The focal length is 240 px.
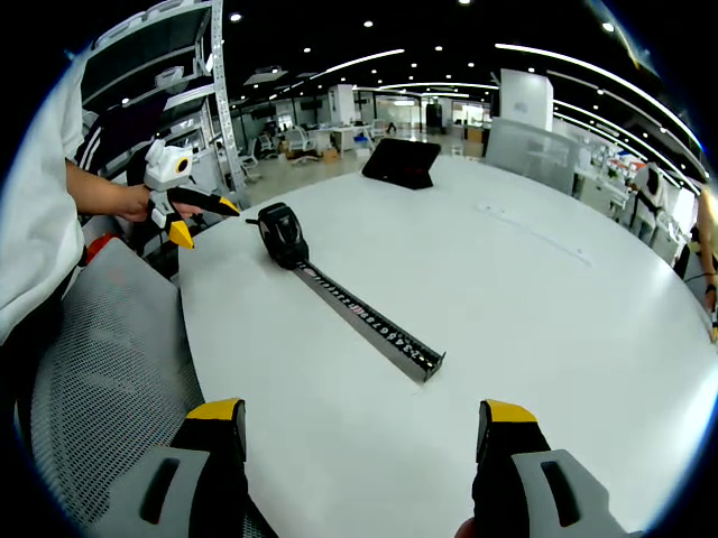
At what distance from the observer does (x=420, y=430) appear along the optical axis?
0.520ft

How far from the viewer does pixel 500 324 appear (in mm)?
229

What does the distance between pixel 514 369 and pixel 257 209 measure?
645 millimetres

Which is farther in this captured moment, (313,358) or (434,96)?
(434,96)

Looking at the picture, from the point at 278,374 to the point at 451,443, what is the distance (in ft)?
0.539

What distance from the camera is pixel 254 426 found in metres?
0.163

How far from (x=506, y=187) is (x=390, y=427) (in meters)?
0.703

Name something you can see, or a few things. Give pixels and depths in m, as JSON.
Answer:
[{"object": "tape measure", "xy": [283, 233], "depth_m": 0.302}]

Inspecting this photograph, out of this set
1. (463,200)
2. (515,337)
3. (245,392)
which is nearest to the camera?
(245,392)

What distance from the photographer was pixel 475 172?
2.246 ft

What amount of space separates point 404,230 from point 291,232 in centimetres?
18.5

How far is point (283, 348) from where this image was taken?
0.744ft

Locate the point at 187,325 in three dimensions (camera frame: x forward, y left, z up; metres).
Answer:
(0.255, 0.234, -0.056)

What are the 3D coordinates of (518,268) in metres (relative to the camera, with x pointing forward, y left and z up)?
(0.297, -0.233, 0.024)

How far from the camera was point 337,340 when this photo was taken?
23.2 centimetres

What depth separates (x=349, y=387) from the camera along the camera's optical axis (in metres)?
0.192

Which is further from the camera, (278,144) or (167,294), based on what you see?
(278,144)

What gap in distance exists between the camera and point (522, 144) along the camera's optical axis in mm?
798
